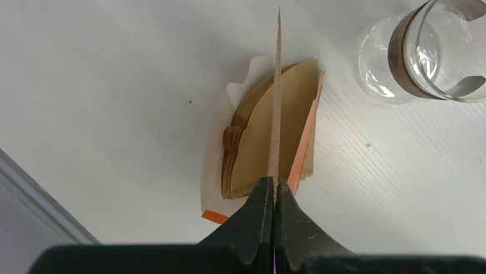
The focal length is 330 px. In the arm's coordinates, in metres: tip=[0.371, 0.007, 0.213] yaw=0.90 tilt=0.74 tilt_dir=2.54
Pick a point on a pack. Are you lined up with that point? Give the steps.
Pack: at (260, 134)
Spot straight below the gripper: (282, 154)
Gap right in the picture: about -0.018 m
Gap up in the picture: about 0.015 m
Picture right, in the arm's axes = (cos(yaw), sin(yaw)) = (cos(0.90), sin(0.90)) = (0.622, 0.783)
Picture up, in the arm's axes = (-sin(yaw), cos(yaw)) = (-0.783, 0.622)
Move = gap right * picture right + gap up * picture up = -0.018 * (0.622, 0.783) + 0.015 * (-0.783, 0.622) = (-0.023, -0.005) m
Goal = tip + move = (0.371, 0.007) + (-0.023, -0.005) = (0.348, 0.002) m
Length of the move = sqrt((-0.023)^2 + (-0.005)^2) = 0.024 m
Lined up (within 0.02 m)? 0.024 >= 0.02, so no
